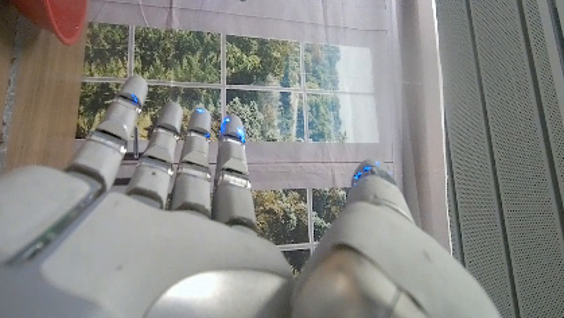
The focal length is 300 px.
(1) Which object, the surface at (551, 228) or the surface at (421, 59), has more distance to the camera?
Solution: The surface at (551, 228).
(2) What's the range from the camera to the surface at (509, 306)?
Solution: 1.34 meters.
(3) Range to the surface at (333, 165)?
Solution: 0.73 meters.
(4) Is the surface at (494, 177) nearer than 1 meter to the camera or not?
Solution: No.
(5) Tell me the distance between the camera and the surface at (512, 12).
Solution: 1.36 meters.
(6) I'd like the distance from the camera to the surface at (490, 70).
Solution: 1.42 meters.
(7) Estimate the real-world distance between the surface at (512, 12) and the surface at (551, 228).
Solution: 0.80 meters.
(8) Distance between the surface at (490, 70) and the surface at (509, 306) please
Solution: 0.88 meters.
